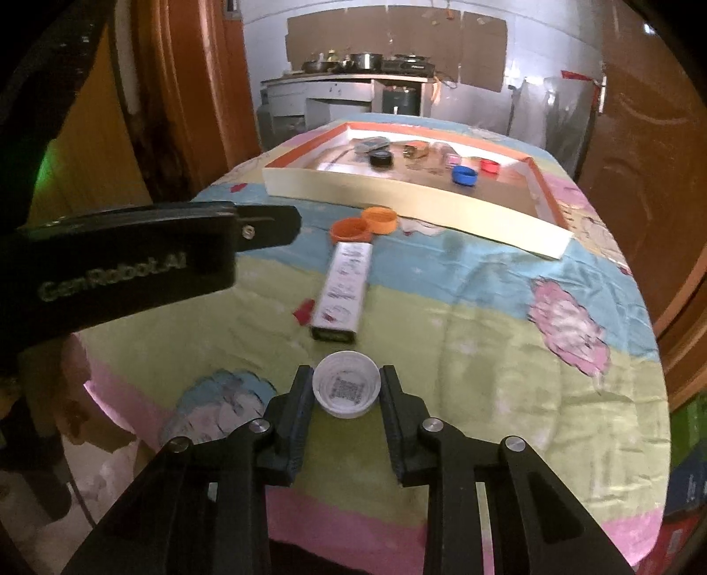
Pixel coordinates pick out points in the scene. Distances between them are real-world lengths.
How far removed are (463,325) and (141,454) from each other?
0.669 feet

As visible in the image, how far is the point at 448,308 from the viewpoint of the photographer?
0.529 ft

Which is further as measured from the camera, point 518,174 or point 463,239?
point 518,174

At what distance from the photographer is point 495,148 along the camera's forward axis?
0.314m

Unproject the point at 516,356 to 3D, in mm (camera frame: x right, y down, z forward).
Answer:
(98, 31, 135)

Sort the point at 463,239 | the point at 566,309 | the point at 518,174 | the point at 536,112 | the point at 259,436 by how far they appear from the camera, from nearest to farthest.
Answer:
the point at 259,436 → the point at 566,309 → the point at 463,239 → the point at 518,174 → the point at 536,112

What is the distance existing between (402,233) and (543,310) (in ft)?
0.410

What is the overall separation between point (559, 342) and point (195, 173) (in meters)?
0.428

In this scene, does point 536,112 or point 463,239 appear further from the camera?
point 536,112

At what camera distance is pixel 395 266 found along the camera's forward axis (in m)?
0.187

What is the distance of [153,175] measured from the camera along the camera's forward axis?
0.240 metres

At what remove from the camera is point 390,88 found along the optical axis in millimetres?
1372

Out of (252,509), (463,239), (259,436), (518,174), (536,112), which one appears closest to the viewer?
(252,509)

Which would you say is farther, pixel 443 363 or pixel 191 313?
pixel 191 313

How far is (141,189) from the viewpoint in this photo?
23.1 cm

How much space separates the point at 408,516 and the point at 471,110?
228.2 centimetres

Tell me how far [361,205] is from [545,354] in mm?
195

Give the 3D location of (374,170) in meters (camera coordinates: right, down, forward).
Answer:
(0.031, -0.155, 0.293)

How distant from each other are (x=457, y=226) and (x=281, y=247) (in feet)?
0.484

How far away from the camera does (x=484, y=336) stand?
5.74 inches

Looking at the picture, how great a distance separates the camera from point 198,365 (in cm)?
14.1

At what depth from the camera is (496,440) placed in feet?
0.347

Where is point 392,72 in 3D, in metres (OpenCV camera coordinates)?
(0.266, -1.400, 1.204)
